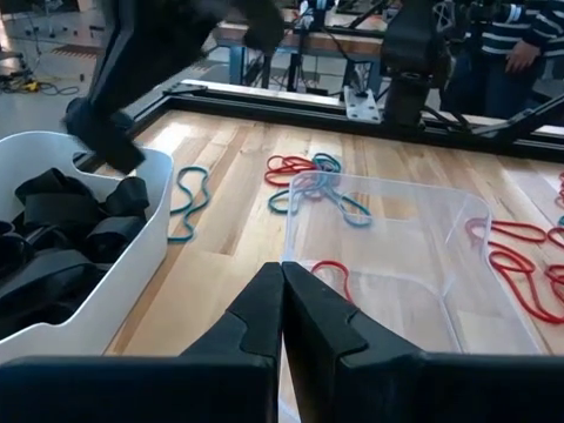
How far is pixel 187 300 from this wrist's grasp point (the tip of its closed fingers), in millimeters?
180

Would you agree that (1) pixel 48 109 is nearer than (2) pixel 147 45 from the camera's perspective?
No

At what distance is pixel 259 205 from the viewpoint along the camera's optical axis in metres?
0.39

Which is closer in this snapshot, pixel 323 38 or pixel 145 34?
pixel 145 34

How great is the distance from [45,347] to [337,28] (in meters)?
1.59

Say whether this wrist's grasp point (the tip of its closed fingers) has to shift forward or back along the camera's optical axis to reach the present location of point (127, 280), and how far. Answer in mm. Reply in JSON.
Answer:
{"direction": "forward", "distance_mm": 122}

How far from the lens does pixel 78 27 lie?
4.45 m

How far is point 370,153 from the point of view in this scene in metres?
0.54

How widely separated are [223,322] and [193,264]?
0.800 feet

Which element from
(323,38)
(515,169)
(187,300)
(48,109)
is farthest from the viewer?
(48,109)

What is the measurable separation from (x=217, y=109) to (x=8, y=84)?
11.573 ft

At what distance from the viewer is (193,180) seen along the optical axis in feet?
1.38

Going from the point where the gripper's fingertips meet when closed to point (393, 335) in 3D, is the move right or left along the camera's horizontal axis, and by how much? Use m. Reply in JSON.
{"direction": "right", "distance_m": 0.018}

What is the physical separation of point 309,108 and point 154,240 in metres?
0.43

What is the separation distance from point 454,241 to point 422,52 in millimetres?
306

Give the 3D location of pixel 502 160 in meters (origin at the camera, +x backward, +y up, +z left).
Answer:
(-0.563, 0.072, -0.309)

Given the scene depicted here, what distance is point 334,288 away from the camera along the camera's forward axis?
0.30m

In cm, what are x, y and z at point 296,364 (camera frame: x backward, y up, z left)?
(-8.5, -3.4, -0.3)

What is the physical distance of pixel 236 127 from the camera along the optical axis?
1.849ft

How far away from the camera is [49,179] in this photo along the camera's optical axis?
0.897 feet

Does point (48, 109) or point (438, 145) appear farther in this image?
point (48, 109)

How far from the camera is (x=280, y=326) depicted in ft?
0.23

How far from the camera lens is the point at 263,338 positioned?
0.205 feet

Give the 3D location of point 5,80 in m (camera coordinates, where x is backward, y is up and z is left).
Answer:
(-3.154, 1.164, 2.452)

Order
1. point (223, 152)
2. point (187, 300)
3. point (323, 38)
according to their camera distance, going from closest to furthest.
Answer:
point (187, 300), point (223, 152), point (323, 38)

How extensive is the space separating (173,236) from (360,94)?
48.5 cm

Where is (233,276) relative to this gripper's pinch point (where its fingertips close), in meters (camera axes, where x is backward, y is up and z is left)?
(-0.187, -0.031, 0.039)
